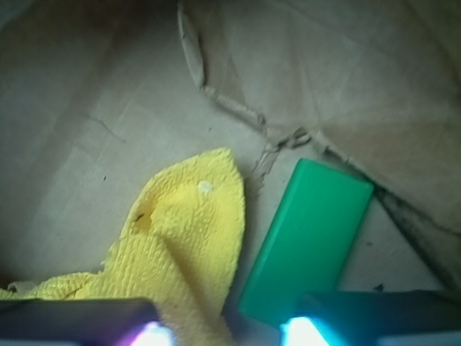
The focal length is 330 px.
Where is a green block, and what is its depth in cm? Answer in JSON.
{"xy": [312, 234], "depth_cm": 12.0}
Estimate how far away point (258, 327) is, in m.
0.13
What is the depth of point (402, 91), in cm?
13.3
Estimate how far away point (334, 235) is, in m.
0.12
